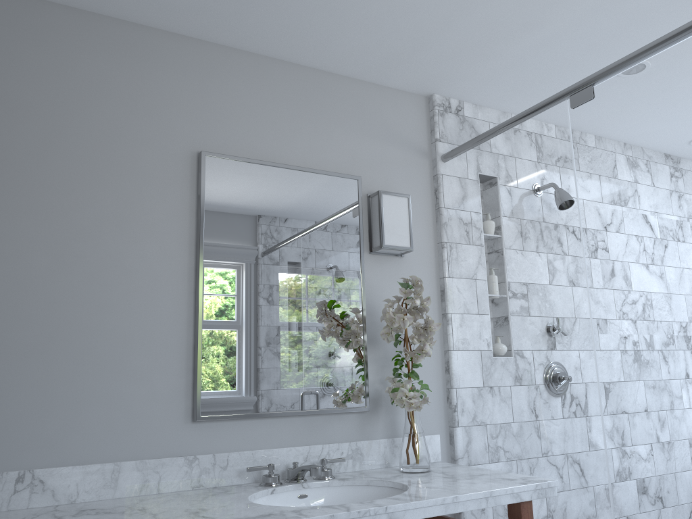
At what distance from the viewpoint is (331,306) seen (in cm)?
238

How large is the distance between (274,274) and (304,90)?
819 mm

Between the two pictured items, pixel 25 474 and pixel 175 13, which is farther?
pixel 175 13

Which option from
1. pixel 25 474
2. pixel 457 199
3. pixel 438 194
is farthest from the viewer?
pixel 457 199

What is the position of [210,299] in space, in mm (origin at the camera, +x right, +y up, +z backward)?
(-485, -144, -2146)

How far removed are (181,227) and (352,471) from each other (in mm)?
1124

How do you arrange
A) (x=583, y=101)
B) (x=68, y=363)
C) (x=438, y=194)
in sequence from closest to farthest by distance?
(x=68, y=363) < (x=583, y=101) < (x=438, y=194)

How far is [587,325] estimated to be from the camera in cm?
517

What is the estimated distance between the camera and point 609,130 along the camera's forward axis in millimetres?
6194

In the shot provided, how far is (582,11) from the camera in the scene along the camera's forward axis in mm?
2248

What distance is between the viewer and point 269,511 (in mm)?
1629

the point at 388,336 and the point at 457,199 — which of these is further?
the point at 457,199

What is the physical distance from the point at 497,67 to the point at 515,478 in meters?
1.70

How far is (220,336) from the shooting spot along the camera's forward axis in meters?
2.14

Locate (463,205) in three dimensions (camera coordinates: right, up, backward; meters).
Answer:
(1.26, 0.58, -6.45)

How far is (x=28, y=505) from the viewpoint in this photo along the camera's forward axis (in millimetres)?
1766

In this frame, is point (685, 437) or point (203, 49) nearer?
point (203, 49)

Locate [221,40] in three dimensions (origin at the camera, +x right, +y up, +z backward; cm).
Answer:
(-49, 86, -237)

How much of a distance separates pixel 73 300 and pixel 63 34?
0.94m

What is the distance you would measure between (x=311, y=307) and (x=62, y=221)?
931 millimetres

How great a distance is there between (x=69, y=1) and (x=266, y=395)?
156cm

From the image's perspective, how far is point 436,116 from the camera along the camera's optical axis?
2834 mm

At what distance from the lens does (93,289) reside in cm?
198
